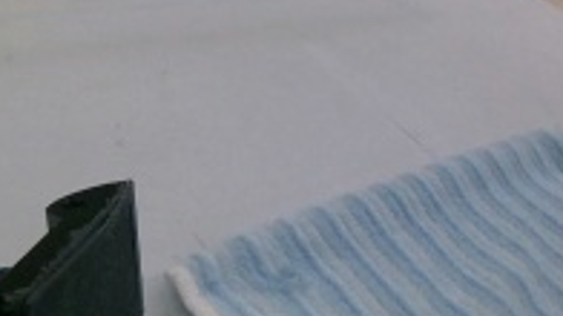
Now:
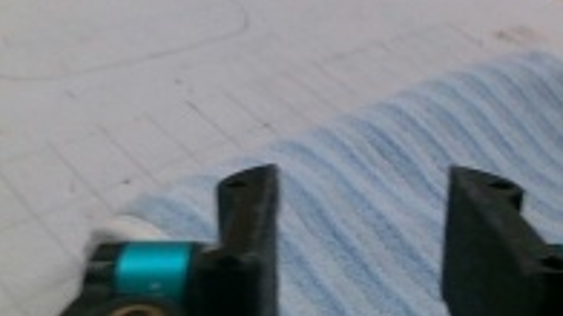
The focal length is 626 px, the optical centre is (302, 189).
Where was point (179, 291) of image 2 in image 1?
on the gripper
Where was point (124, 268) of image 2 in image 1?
on the gripper
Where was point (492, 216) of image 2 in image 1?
on the gripper
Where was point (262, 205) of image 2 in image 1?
on the gripper
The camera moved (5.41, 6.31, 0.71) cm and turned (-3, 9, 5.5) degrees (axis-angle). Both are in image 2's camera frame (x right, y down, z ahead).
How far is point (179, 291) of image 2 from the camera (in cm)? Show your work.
Match in image 1: it moves with the camera, so can't triangulate
Depth ≈ 7.7 cm
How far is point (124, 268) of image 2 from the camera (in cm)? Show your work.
Match in image 1: it moves with the camera, so can't triangulate
Depth ≈ 7.9 cm
